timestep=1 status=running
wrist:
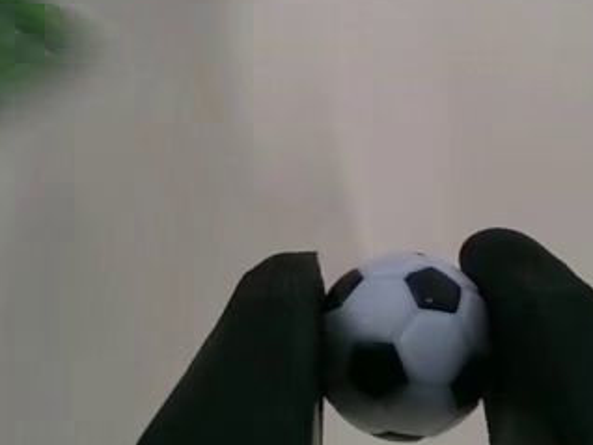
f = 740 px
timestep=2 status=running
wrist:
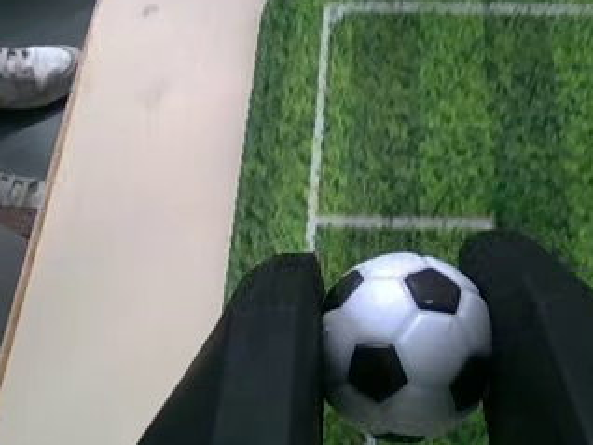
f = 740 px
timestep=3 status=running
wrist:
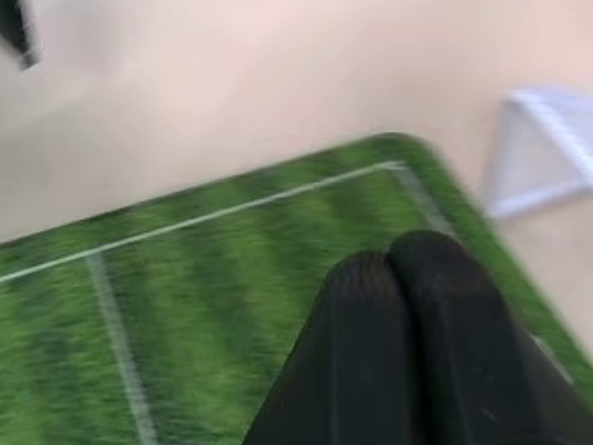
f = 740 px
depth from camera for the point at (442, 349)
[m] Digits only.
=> 0.066
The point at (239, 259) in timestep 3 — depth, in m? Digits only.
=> 0.238
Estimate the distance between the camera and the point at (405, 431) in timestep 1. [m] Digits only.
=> 0.082
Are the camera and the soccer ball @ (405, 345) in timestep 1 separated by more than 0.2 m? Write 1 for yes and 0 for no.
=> 0
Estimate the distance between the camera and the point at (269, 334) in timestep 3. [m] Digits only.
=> 0.219
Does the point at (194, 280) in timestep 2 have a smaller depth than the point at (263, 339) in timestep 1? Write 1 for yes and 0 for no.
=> 0
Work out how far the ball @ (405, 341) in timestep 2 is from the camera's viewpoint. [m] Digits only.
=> 0.079
